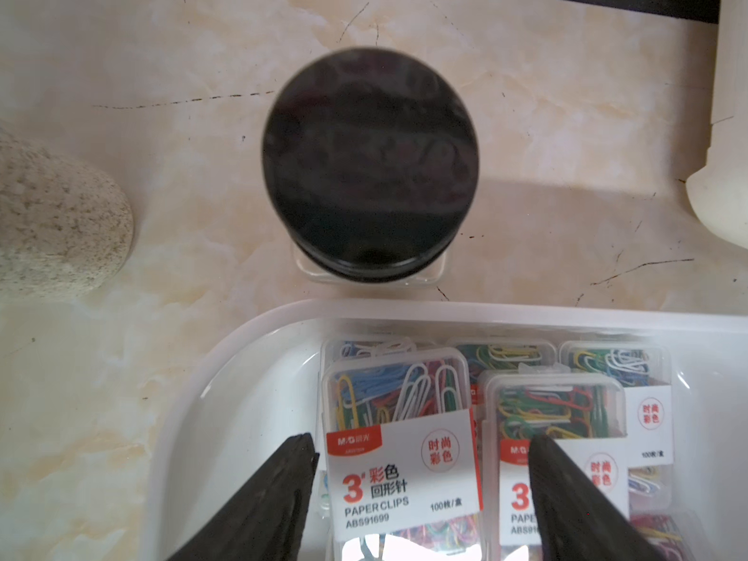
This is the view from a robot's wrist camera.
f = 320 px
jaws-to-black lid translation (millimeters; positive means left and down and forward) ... 8, -81, 1
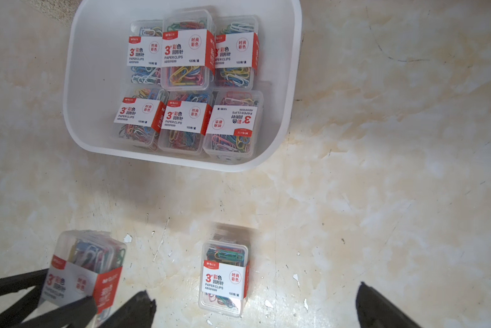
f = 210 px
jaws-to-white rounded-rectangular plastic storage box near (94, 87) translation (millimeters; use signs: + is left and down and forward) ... 198, -69, 214
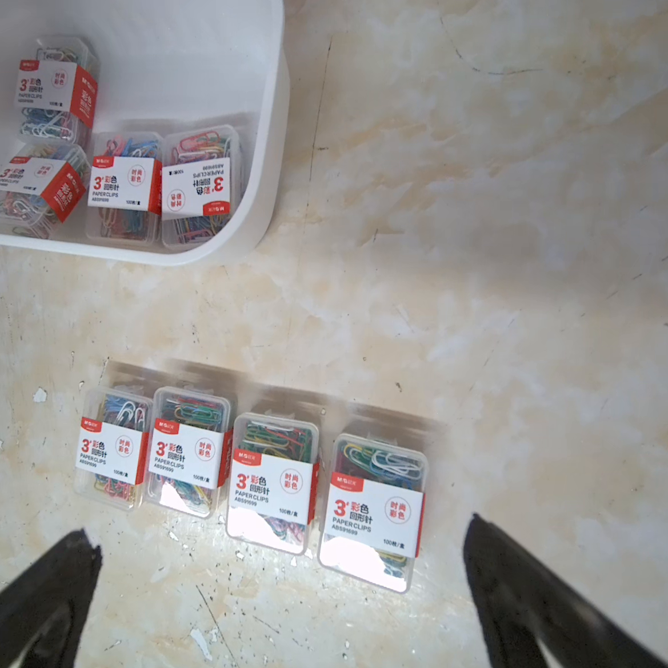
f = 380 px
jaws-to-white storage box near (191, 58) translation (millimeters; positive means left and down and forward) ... 68, -130, 266
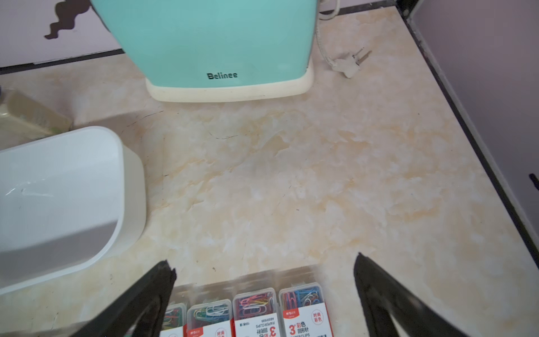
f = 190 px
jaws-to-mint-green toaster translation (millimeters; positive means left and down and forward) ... 72, -101, 217
